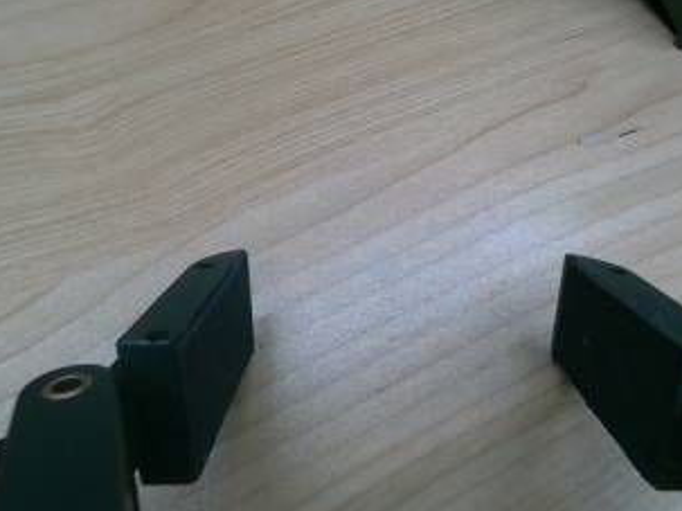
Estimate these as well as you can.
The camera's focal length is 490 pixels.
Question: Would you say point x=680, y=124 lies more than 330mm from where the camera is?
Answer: no

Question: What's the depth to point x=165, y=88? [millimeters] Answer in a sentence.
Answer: Looking through the camera, point x=165, y=88 is about 150mm away.

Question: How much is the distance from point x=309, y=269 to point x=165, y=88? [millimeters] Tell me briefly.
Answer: Straight-line distance, point x=309, y=269 to point x=165, y=88: 77mm.

